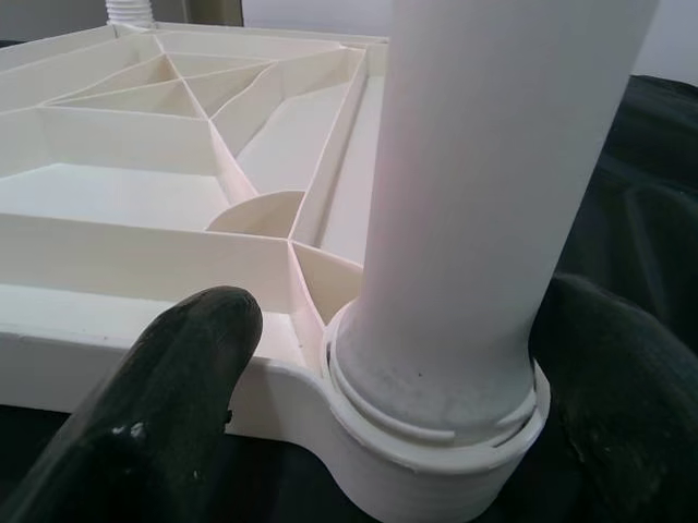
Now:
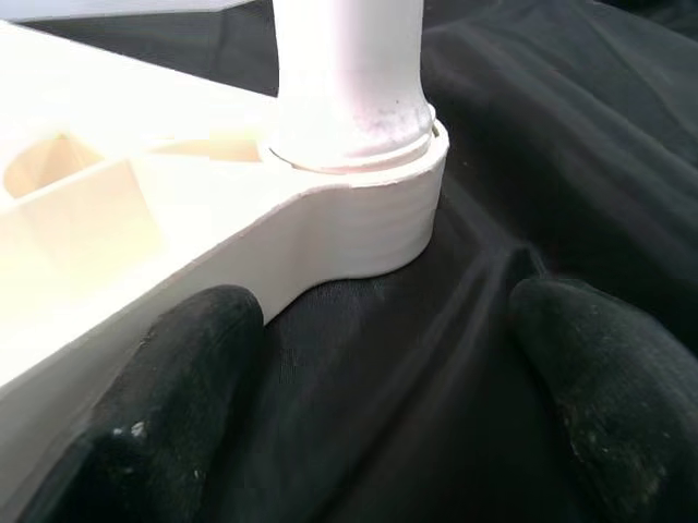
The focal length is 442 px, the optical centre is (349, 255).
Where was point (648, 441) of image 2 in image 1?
on the gripper
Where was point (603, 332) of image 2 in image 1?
on the gripper
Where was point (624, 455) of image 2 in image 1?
on the gripper
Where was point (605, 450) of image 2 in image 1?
on the gripper
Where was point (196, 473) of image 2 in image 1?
on the gripper
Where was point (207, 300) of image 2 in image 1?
on the gripper
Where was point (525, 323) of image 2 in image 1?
on the gripper
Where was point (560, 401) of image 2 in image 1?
on the gripper
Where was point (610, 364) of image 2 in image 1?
on the gripper
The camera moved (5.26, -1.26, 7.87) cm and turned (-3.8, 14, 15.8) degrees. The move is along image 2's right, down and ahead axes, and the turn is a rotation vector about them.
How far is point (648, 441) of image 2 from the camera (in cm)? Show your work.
Same point in image 1: it moves with the camera, so can't triangulate
Depth ≈ 6.0 cm
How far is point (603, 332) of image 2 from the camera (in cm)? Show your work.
Same point in image 1: it moves with the camera, so can't triangulate
Depth ≈ 6.9 cm
